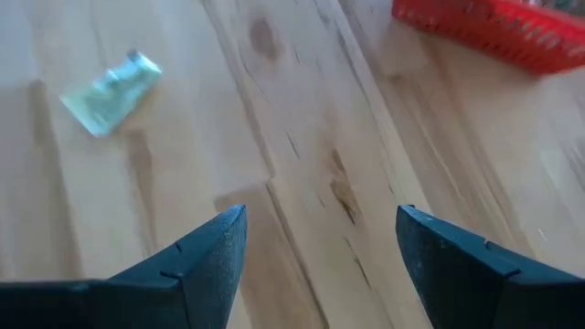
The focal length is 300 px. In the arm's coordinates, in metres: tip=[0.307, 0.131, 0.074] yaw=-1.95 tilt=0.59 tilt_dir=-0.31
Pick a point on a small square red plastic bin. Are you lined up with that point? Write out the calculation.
Small square red plastic bin: pixel (531, 36)
Spot straight below the gripper: (320, 224)
Error right in the image ≈ 0.130 m
Error up in the image ≈ 0.113 m
Image right, in the arm's axes = (cos(yaw), sin(yaw)) = (cos(-1.95), sin(-1.95)) = (-0.370, -0.929)
Image up, in the arm's axes = (-sin(yaw), cos(yaw)) = (0.929, -0.370)
Move = error right × image right + error up × image up = 0.130 × (-0.370, -0.929) + 0.113 × (0.929, -0.370) = (0.057, -0.163) m
Goal = tip + move = (0.307, 0.131) + (0.057, -0.163) = (0.364, -0.032) m
Length of the move = √(0.057² + (-0.163)²) = 0.173 m
Lined up (within 0.02 m)? 0.173 ≥ 0.02, so no
